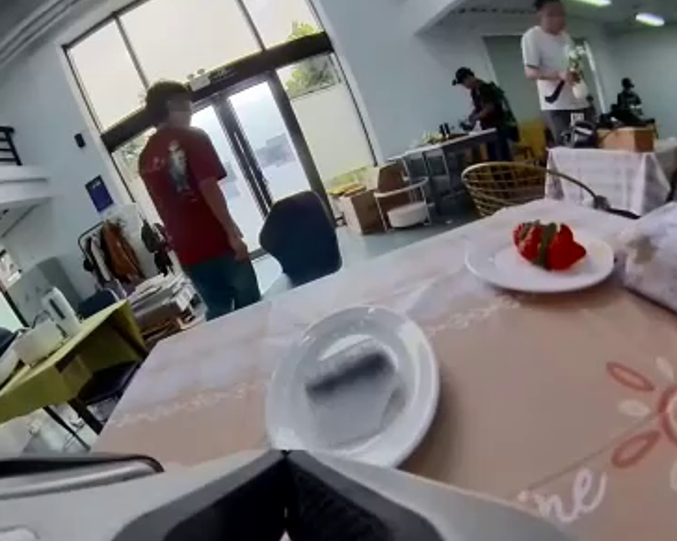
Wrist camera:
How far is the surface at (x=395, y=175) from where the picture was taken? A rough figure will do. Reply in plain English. Depth: 3.4 m.
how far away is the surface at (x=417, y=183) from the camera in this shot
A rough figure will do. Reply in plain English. About 3.2 m.
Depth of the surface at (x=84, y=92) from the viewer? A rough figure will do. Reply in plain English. Maybe 2.6 m.
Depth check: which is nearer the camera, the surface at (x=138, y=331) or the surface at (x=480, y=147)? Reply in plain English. The closer one is the surface at (x=138, y=331).
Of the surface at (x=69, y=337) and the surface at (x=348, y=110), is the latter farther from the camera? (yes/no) Yes
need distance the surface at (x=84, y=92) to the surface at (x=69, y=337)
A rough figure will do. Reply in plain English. My estimate is 4.1 m.
